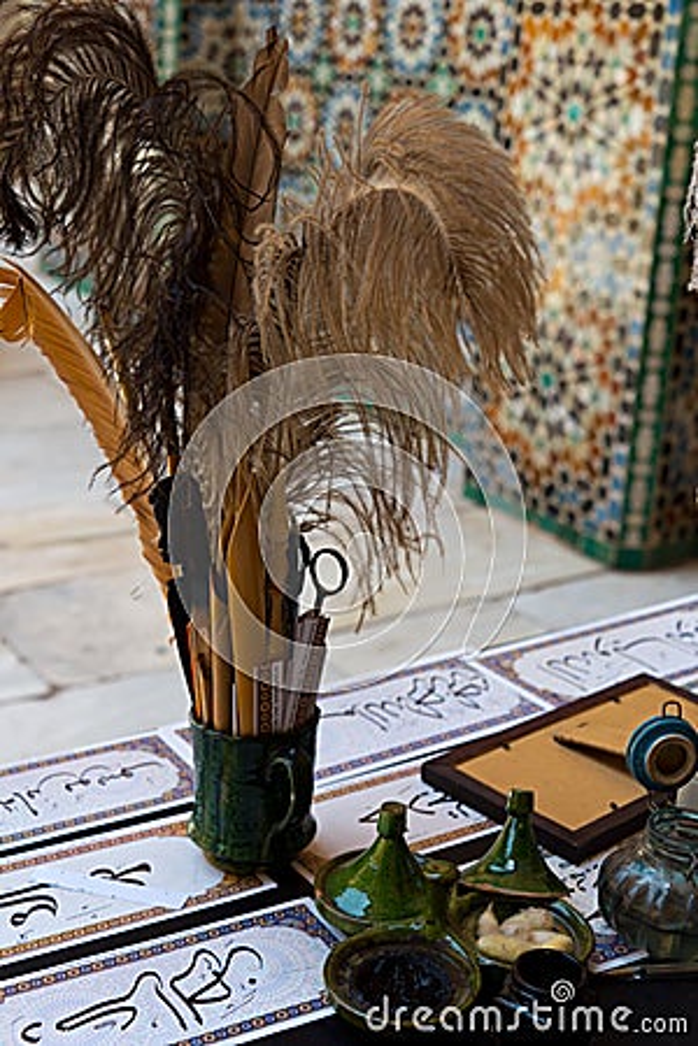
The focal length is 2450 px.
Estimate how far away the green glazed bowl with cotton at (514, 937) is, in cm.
150.8
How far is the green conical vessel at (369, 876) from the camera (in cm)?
150.1
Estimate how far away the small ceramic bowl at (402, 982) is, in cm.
145.0
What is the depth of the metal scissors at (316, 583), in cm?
155.0
